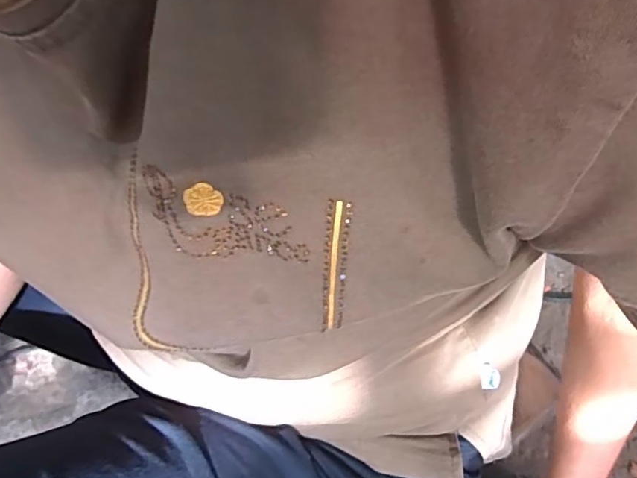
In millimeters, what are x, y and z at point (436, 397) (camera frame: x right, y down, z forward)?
(63, 84, 274)

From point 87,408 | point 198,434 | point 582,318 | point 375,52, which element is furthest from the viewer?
point 87,408

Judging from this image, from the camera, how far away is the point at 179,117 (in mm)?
148

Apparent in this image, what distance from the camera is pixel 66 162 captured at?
225 mm

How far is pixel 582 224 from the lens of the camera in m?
0.120

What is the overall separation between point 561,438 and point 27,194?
0.342 meters

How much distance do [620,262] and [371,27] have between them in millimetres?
79

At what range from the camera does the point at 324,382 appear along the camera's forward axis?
0.262 m

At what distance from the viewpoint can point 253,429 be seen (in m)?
0.282

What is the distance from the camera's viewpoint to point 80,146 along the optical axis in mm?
220

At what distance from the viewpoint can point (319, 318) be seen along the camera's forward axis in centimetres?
18.6

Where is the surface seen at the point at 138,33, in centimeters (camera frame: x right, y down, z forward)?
(-4.7, -5.5, 15.7)

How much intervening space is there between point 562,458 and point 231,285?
0.944ft

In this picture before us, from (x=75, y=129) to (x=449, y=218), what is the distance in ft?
0.475

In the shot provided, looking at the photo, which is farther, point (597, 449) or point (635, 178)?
point (597, 449)

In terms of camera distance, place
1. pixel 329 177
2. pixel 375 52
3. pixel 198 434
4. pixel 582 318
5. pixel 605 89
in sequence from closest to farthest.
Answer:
pixel 605 89, pixel 375 52, pixel 329 177, pixel 198 434, pixel 582 318

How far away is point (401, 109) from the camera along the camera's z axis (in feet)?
0.443

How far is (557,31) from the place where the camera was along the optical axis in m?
0.090

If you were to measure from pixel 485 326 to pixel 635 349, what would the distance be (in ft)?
0.323

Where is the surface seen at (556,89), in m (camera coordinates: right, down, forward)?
(0.043, -0.027, 0.095)

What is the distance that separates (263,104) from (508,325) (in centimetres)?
19.9

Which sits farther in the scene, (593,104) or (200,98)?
(200,98)

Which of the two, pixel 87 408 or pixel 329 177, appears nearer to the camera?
pixel 329 177
